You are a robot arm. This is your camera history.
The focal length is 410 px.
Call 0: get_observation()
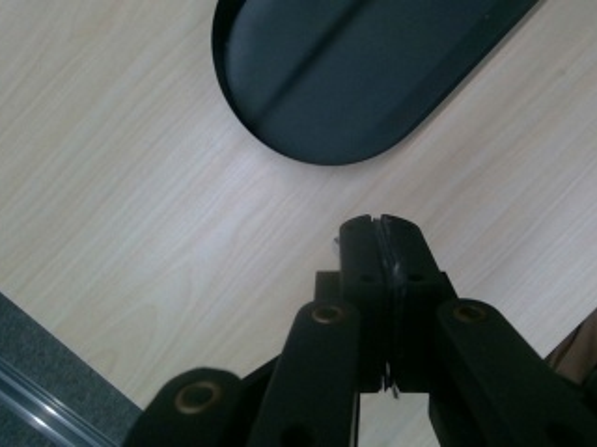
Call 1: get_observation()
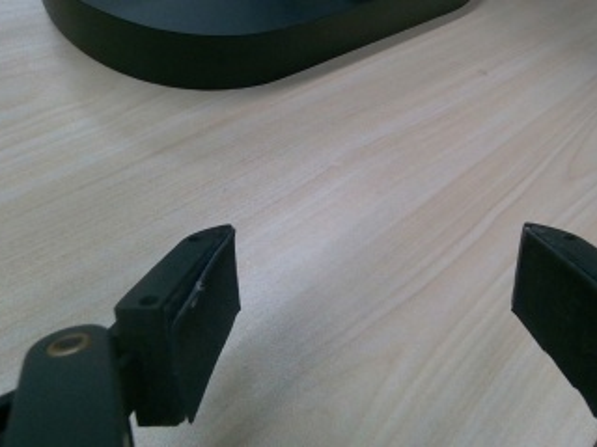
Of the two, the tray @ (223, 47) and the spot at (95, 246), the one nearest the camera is the spot at (95, 246).
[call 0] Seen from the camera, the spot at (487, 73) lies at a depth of 10.9 inches.
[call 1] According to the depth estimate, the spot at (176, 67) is 7.1 inches from the camera.
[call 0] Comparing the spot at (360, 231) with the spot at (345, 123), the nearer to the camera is the spot at (360, 231).
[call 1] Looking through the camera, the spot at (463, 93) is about 8.6 inches away.
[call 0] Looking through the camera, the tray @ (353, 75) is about 11.2 inches away.
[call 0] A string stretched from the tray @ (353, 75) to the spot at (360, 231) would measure 8.0 inches.
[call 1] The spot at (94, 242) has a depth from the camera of 5.8 inches.
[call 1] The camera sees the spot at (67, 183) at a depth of 6.2 inches.
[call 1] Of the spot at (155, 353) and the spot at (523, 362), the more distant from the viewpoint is the spot at (523, 362).
